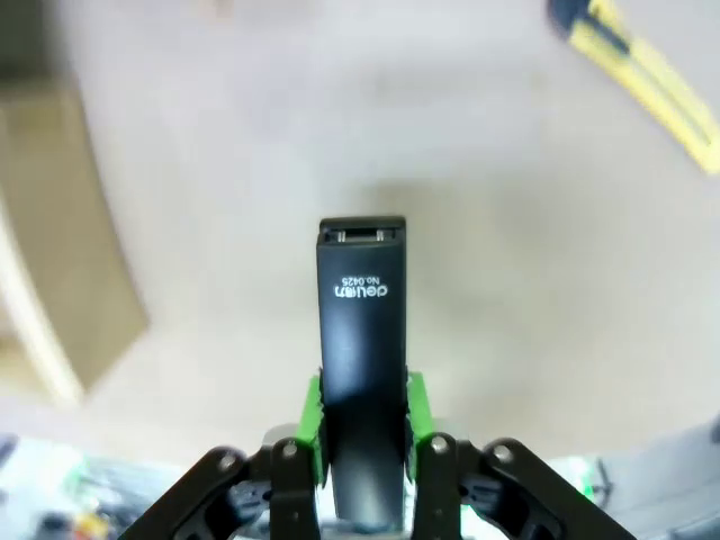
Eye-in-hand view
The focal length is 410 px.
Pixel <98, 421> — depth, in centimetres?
32.0 cm.
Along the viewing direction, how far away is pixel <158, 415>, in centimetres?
30.2 cm.
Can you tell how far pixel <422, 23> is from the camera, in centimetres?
16.8 cm.
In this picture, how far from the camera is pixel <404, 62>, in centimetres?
17.7 cm.
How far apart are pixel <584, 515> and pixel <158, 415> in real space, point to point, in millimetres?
324 mm.
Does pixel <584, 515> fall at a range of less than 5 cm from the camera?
No.
